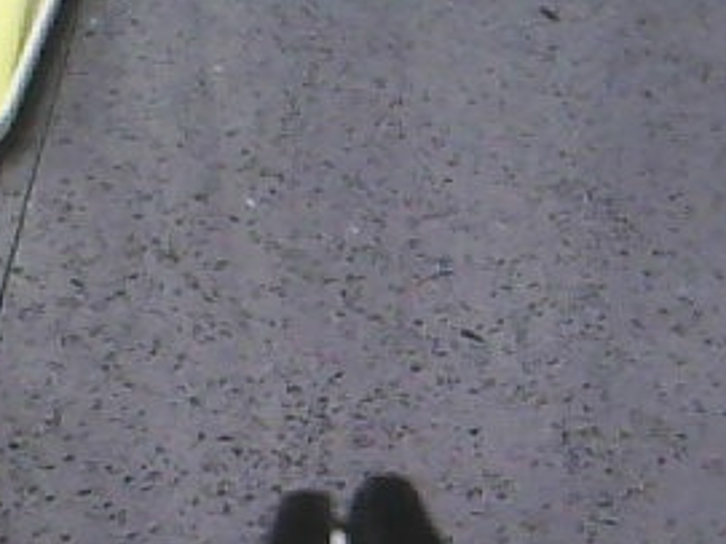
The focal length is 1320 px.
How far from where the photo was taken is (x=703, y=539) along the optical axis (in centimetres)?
30.3

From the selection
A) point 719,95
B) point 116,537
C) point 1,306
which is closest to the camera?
point 116,537

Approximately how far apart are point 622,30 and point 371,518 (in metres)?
0.40

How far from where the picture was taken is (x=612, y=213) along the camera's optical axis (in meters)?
0.39

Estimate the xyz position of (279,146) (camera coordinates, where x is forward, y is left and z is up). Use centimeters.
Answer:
(41.0, 2.6, 3.9)

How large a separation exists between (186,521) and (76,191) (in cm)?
12.7

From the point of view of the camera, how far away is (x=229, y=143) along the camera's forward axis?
41.0 cm

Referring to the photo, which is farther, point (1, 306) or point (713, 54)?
point (713, 54)

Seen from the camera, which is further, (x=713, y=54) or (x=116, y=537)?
(x=713, y=54)

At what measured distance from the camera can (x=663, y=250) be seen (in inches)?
15.03

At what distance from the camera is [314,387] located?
33.1 centimetres

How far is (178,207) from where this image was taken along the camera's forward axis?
0.38m

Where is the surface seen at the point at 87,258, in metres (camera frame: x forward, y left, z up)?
(0.364, 0.076, 0.004)

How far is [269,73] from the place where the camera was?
44.2cm

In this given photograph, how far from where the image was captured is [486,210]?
39.1cm

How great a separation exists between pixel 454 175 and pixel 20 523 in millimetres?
173

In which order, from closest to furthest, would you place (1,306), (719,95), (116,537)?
(116,537) → (1,306) → (719,95)

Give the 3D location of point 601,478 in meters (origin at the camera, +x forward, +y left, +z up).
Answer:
(0.314, -0.056, -0.048)

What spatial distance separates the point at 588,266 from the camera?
373 mm

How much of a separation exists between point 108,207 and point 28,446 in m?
0.09

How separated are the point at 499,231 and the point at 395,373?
0.07 m

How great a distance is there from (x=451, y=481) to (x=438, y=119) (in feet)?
0.50
